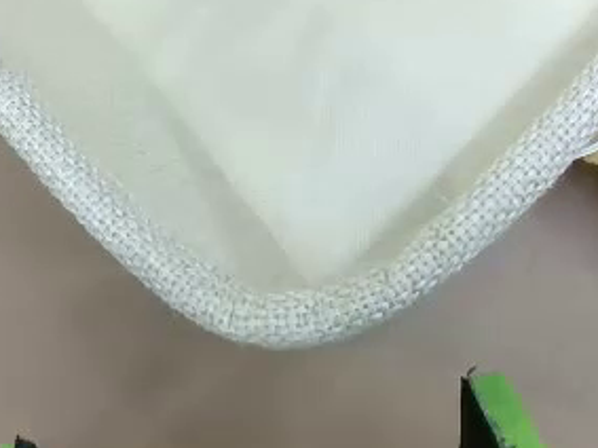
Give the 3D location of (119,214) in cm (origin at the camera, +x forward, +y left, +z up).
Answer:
(11.7, 2.8, 0.1)

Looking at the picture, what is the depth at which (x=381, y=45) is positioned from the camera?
245 millimetres

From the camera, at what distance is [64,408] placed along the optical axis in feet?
0.813

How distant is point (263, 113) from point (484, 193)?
0.475 feet

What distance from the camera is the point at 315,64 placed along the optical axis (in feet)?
0.806

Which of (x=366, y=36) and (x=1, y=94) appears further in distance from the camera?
(x=366, y=36)

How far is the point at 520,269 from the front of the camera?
242mm

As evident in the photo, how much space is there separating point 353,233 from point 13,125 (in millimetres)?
140

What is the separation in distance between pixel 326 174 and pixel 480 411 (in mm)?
129

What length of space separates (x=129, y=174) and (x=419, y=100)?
0.436 ft

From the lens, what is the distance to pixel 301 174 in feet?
0.800

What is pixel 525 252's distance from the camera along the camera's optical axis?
24.3 cm

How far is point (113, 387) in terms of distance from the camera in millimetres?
247

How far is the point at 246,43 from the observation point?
0.247 meters

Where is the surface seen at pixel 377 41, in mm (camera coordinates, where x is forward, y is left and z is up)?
(245, -26, 59)

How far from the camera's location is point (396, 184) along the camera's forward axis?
0.242 meters

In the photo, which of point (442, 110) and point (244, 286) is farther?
point (442, 110)

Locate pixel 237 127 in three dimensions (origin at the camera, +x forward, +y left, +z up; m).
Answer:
(0.245, 0.019, 0.031)

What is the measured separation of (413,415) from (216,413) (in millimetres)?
64

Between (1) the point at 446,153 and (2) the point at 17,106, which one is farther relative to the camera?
(1) the point at 446,153

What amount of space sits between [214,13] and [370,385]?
13.2 cm
